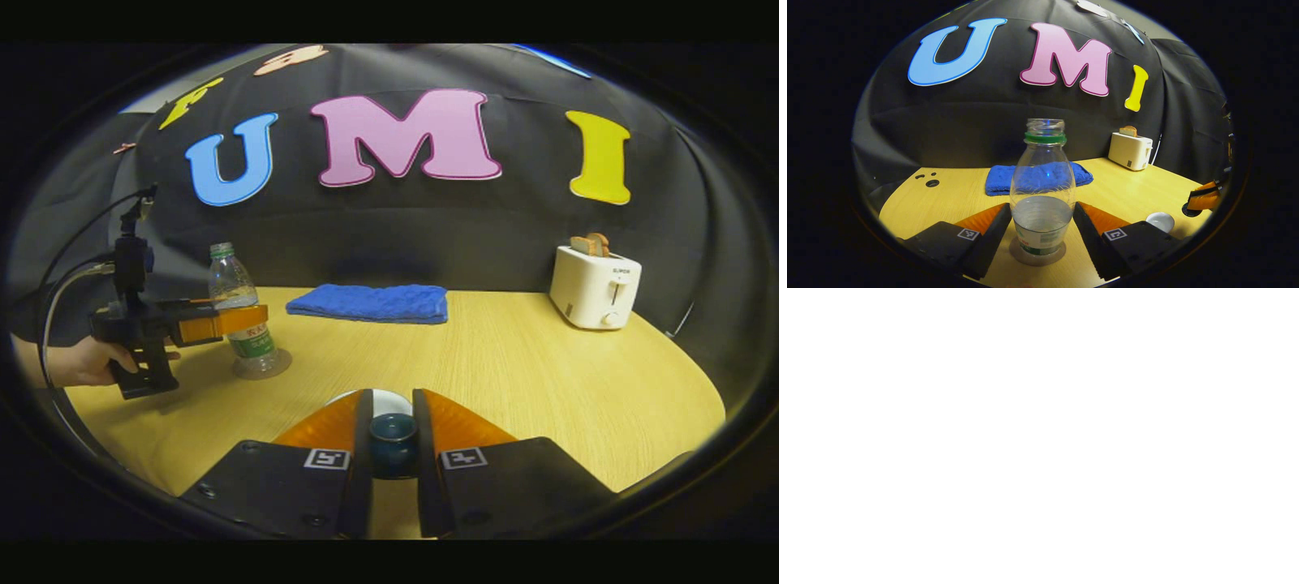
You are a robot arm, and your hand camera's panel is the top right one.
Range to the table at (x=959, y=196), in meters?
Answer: 0.267 m
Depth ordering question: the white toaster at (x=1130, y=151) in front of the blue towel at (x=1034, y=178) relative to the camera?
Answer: Nope
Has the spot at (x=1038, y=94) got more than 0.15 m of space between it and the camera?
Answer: Yep
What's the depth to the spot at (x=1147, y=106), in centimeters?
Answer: 50.8 cm
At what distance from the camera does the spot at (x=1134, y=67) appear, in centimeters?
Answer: 38.3 cm
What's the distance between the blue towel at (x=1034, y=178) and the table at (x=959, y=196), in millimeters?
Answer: 298 mm
